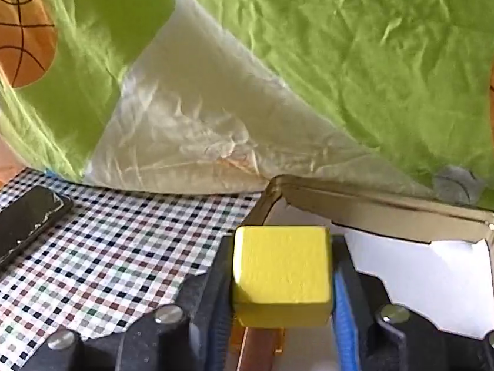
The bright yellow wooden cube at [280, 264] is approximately 3 centimetres in width.
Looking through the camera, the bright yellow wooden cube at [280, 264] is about 10 centimetres away.
